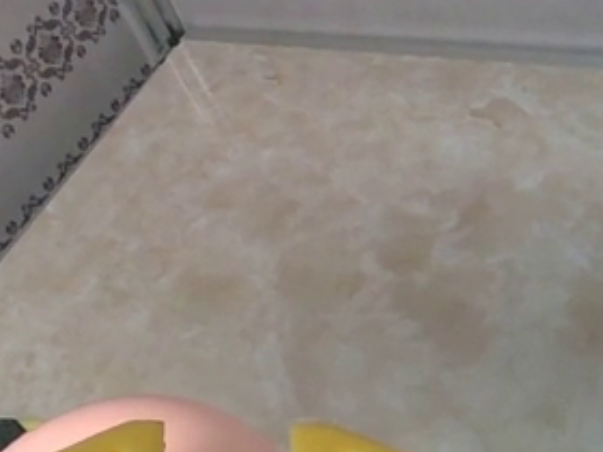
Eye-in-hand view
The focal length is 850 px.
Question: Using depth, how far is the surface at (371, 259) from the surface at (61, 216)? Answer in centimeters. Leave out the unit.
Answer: 30.3

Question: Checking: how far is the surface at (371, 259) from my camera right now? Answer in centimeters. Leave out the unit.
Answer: 60.3

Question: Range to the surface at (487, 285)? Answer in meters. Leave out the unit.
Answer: 0.559

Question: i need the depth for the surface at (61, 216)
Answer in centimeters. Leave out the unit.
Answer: 74.9

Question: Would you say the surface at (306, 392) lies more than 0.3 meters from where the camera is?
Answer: Yes.

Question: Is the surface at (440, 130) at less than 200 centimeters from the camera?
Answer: Yes.

